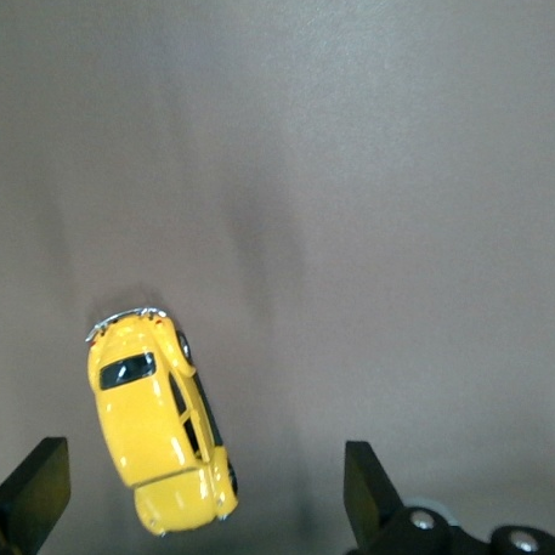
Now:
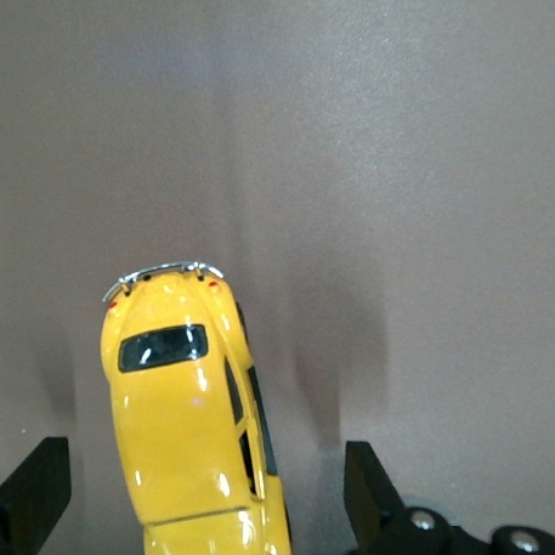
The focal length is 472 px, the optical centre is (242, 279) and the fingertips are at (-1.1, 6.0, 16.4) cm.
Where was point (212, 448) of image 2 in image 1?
[166, 434]
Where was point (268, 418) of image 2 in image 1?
[215, 403]
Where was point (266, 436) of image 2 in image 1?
[211, 417]
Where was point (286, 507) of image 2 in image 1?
[230, 465]
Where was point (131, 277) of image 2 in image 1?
[103, 323]
